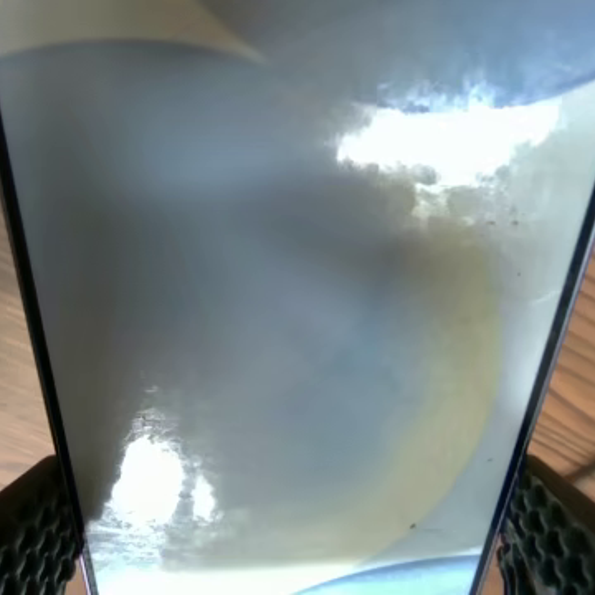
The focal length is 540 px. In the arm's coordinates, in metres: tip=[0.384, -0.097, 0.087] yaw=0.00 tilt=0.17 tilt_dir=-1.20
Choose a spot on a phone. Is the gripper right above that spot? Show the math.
Phone: at (306, 174)
Going straight down, the gripper lands at: (267, 488)
Gap right in the image ~ 0.005 m
Gap up in the image ~ 0.057 m
Image right, in the arm's axes = (cos(yaw), sin(yaw)) = (cos(0.00), sin(0.00)) = (1.000, 0.000)
Image up, in the arm's axes = (-sin(yaw), cos(yaw)) = (0.000, 1.000)
Move = gap right * image right + gap up * image up = 0.005 * (1.000, 0.000) + 0.057 * (0.000, 1.000) = (0.005, 0.057) m
New position = tip + move = (0.384, -0.097) + (0.005, 0.057) = (0.389, -0.040) m
Distance to move = sqrt(0.005**2 + 0.057**2) = 0.057 m
Lined up (within 0.02 m)? 0.057 >= 0.02, so no
